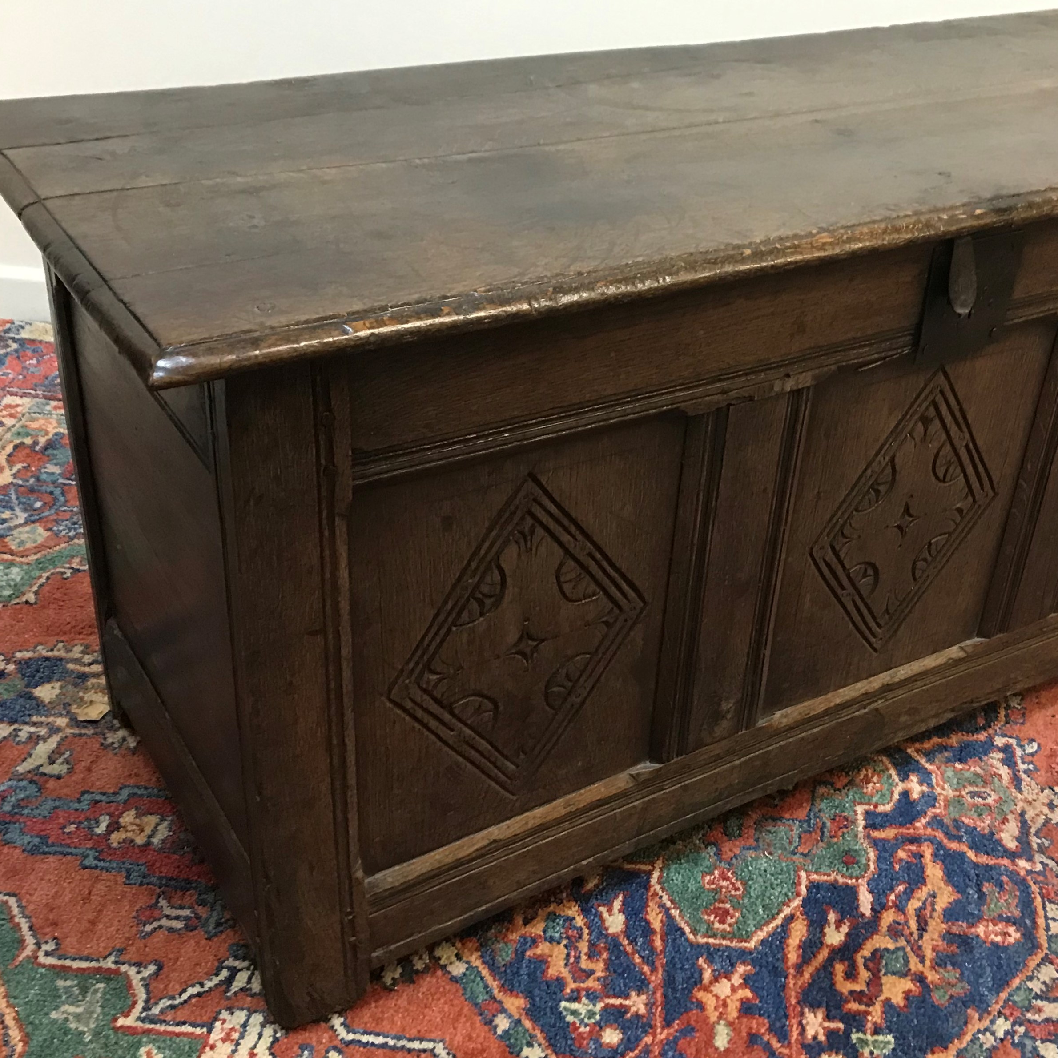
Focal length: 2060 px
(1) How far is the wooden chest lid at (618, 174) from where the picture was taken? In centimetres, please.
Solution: 161.1 cm or so.
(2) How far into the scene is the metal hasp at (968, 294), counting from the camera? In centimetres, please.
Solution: About 165.3 cm.
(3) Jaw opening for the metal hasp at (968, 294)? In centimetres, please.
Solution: Something like 6.9 cm.
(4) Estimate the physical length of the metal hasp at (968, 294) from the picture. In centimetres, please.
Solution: About 11.7 cm.
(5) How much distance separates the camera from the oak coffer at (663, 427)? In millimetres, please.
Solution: The camera is 1581 mm from the oak coffer at (663, 427).
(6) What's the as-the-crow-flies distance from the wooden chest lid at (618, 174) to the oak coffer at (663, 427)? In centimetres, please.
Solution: Looks like 20.4 cm.
